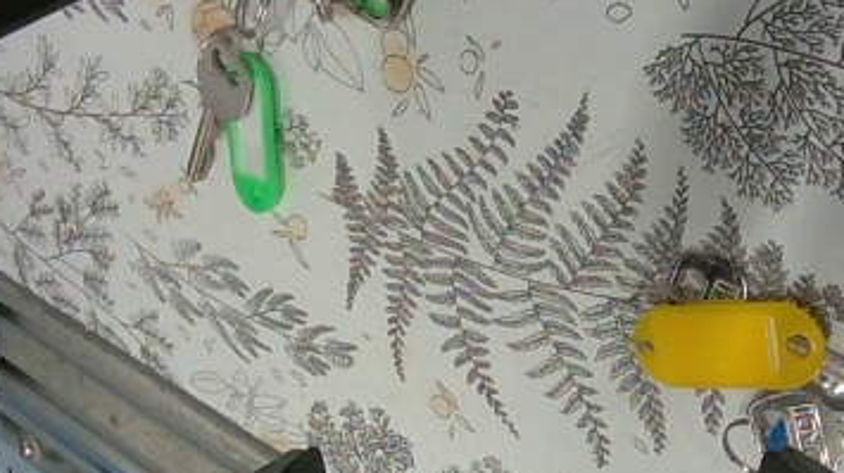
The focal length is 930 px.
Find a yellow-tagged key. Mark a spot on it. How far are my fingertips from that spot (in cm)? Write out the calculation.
Where the fingertips would meet: pixel (543, 464), depth ≈ 14.9 cm
Yellow-tagged key: pixel (690, 343), depth ≈ 23.0 cm
Ahead = object depth − fingertip depth = 23.0 − 14.9 = 8.1 cm
Right of the fingertips ≈ 3.6 cm
Down from the fingertips ≈ -2.0 cm
Straight-line distance = √(ahead² + right² + down²) = √(8.1² + 3.6² + (-2.0)²) = 9.1 cm
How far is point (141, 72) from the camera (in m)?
0.31
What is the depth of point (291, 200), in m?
0.29
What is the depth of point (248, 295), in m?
0.32
